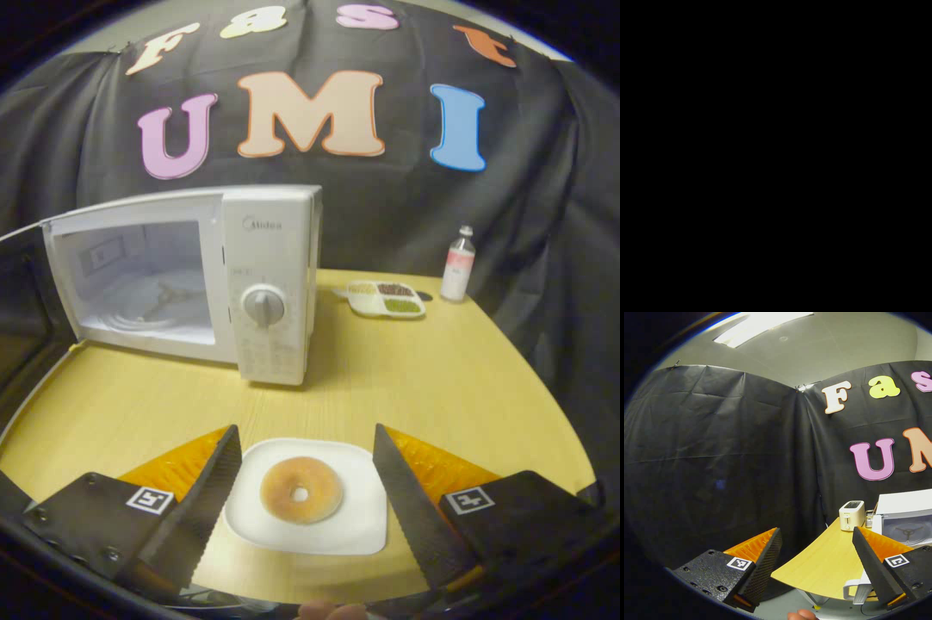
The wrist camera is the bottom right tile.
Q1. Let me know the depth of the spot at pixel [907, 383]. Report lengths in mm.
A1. 446 mm

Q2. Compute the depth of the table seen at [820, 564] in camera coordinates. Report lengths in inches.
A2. 15.6 in

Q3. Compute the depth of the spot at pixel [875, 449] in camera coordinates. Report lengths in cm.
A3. 68.4 cm

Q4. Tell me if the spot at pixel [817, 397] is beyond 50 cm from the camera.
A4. Yep

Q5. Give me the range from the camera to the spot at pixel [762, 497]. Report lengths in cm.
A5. 68.3 cm

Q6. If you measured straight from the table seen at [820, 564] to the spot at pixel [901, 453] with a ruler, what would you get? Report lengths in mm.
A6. 812 mm

